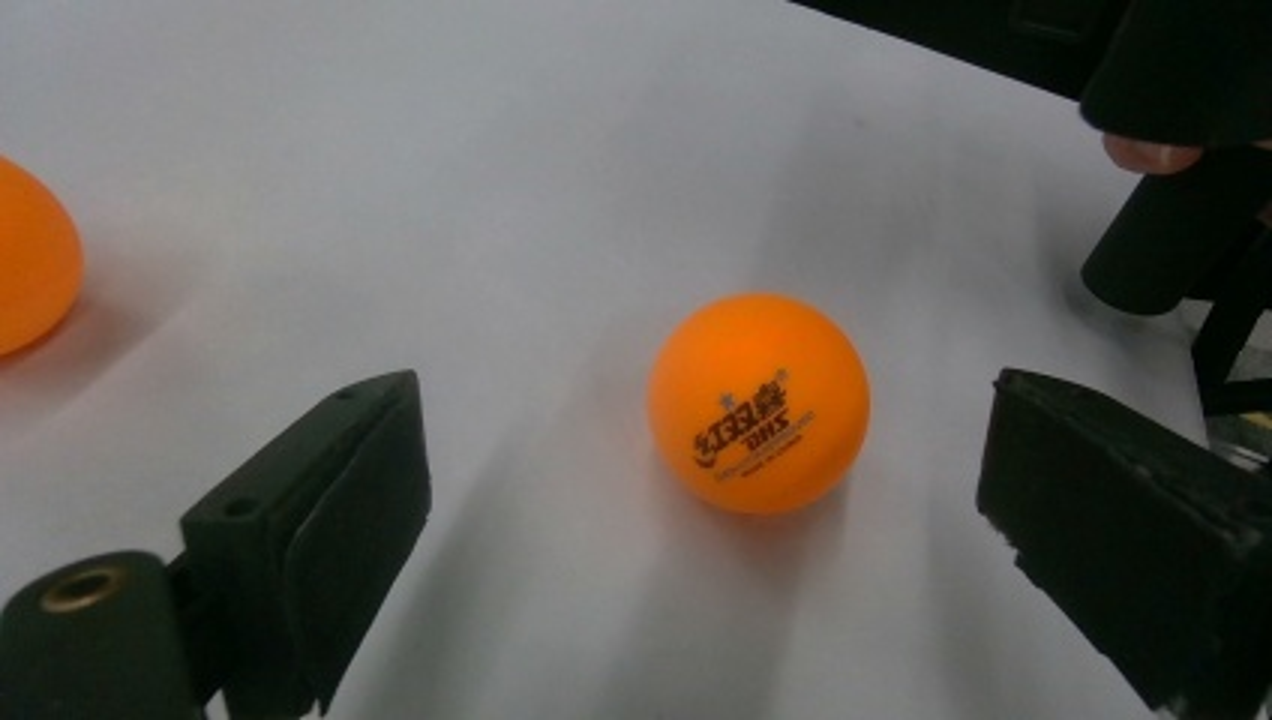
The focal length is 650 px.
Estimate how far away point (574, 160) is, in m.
0.20
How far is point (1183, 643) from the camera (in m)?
0.06
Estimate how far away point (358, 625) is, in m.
0.07
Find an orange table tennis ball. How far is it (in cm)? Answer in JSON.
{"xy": [757, 379], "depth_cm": 10.2}
